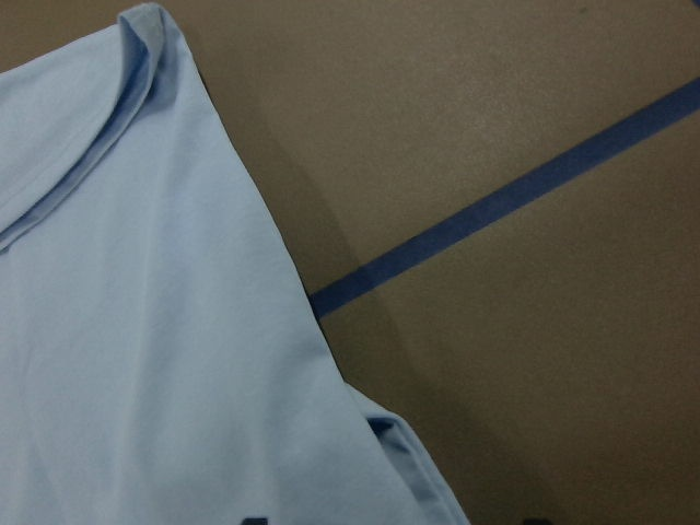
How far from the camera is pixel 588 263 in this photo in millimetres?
165

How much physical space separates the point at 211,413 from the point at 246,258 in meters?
0.060

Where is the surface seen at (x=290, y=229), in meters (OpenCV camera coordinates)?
(-0.025, -0.013, 0.207)

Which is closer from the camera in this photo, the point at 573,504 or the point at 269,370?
the point at 573,504

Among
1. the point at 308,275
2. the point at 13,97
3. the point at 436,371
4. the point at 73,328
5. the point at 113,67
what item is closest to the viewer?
the point at 436,371

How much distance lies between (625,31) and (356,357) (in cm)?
15.3

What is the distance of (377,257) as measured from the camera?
0.190 metres

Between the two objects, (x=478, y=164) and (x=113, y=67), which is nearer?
(x=478, y=164)

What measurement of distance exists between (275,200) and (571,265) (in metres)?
0.118

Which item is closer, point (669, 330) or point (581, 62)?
point (669, 330)

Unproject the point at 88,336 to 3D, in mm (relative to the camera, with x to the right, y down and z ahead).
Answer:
(-117, 34, 224)

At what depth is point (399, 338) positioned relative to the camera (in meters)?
0.179

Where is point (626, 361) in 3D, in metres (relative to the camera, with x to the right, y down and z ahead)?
(0.083, 0.030, 0.153)

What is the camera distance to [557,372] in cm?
15.9

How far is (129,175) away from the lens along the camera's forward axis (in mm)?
243

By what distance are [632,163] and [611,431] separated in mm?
87

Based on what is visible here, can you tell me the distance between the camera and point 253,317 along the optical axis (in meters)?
0.190

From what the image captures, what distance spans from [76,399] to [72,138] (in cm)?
13.7

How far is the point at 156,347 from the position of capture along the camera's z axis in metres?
0.207

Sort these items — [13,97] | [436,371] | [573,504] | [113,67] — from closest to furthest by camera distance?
[573,504] < [436,371] < [113,67] < [13,97]

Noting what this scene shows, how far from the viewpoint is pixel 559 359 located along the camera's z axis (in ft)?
0.523

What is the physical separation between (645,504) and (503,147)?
0.122 metres

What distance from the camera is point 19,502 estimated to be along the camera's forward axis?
0.215 meters
